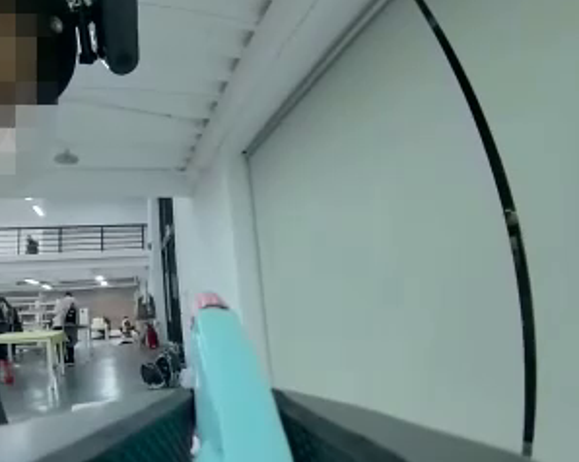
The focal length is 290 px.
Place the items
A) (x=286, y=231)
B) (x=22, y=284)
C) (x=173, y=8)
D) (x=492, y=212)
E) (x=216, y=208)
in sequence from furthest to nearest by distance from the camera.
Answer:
(x=22, y=284)
(x=216, y=208)
(x=286, y=231)
(x=173, y=8)
(x=492, y=212)

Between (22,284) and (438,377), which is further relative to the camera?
(22,284)

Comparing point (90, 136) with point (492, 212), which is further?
point (90, 136)

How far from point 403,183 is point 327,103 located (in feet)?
2.226

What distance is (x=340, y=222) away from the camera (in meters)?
1.553

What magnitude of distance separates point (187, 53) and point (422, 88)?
1448 millimetres

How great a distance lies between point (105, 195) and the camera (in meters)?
2.833

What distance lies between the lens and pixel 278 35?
1473 mm

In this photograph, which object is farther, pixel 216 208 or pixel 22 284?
pixel 22 284

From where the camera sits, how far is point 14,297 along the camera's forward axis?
3952 millimetres

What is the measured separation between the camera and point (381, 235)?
132.9 centimetres

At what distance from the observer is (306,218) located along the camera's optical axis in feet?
5.927

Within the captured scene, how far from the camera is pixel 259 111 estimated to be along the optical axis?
2025 mm

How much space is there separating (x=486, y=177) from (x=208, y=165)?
239.0 centimetres

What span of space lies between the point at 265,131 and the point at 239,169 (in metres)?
0.443

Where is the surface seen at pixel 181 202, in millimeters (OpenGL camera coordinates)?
(-1441, 395, -3766)

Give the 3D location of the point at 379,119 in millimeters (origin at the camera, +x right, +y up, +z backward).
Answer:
(418, 502, -1311)

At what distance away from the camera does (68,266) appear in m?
4.400

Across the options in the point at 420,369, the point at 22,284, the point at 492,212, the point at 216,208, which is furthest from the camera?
the point at 22,284

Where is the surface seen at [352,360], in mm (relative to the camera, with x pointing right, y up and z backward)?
(343, -661, -1462)

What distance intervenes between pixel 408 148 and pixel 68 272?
5.627 m

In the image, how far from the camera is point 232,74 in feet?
6.534

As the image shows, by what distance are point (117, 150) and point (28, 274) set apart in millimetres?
3836
